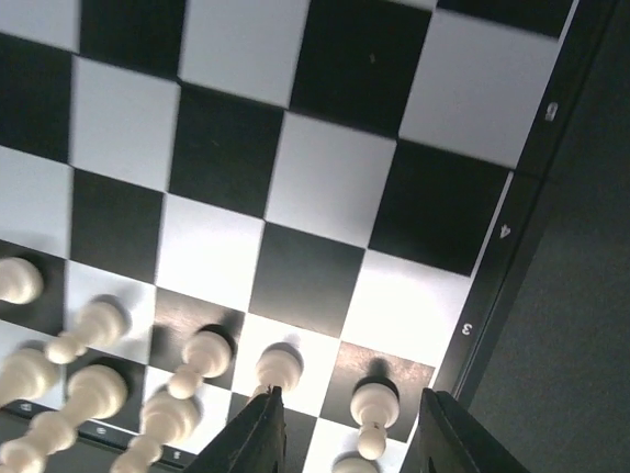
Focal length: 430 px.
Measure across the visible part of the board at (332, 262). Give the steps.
Real span: about 15.2 cm
Edges: (34, 262), (507, 262)
Span in pixels = 507 - 34 = 473 px
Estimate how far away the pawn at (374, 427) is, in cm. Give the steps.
Real span: about 2.3 cm
Edges: (374, 383), (374, 459)
Span in pixels = 459 - 383 = 76 px
Depth = focal length * real span / span in pixels = 430 * 2.3 / 76 = 13.0 cm
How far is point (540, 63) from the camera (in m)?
0.106
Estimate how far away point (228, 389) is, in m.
0.149
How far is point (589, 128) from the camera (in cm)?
12.2
